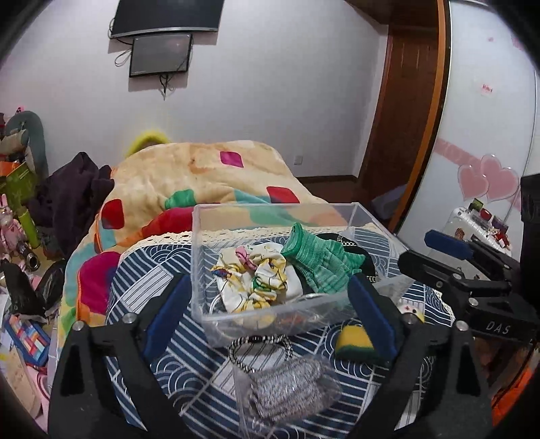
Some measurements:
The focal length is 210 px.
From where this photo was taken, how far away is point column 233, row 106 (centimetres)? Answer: 131.9 centimetres
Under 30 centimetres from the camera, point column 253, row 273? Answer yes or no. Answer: yes
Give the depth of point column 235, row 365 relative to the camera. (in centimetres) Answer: 15.8 centimetres
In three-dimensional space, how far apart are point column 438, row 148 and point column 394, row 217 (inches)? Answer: 22.6 inches
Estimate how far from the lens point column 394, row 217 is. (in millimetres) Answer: 1261 millimetres
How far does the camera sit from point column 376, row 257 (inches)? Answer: 10.7 inches
